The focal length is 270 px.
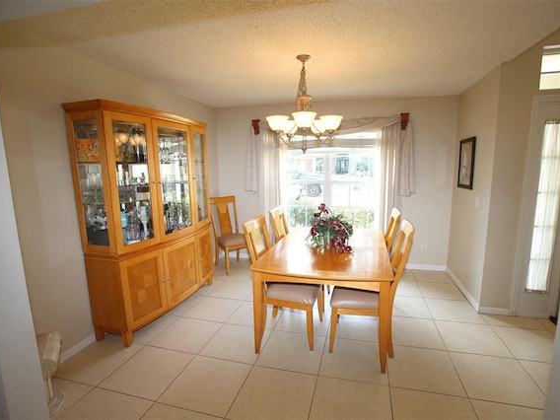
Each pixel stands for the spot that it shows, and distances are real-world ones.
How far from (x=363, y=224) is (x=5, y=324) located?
12.2 feet

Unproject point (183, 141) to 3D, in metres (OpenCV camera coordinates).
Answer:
(-1.00, -0.72, 2.91)

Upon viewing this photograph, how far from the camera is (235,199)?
423 centimetres

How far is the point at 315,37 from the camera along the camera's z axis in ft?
6.12

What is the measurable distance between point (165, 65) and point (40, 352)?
7.45 ft

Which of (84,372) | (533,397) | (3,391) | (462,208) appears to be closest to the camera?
(3,391)

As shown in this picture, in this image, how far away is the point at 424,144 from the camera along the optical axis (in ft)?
11.5

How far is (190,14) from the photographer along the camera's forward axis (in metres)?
1.62

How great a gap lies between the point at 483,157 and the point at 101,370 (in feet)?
12.5

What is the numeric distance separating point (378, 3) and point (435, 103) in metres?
2.42

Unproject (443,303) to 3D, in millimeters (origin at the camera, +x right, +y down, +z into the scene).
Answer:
(1764, 1003, 2840)

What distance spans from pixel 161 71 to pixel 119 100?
466 mm

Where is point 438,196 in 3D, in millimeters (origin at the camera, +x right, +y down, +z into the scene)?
(2135, -180, 3547)

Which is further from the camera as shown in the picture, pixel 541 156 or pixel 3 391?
pixel 541 156

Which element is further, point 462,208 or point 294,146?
point 294,146

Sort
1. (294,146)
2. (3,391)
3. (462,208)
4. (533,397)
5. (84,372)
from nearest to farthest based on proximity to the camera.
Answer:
(3,391)
(533,397)
(84,372)
(462,208)
(294,146)

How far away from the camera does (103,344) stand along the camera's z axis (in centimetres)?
239

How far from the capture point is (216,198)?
4.01 m

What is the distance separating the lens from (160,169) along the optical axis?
2556 mm

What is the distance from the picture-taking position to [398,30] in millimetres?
1744

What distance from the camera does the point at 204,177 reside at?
3.34 metres

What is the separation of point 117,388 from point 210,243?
5.58ft

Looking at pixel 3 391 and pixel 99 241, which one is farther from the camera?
pixel 99 241
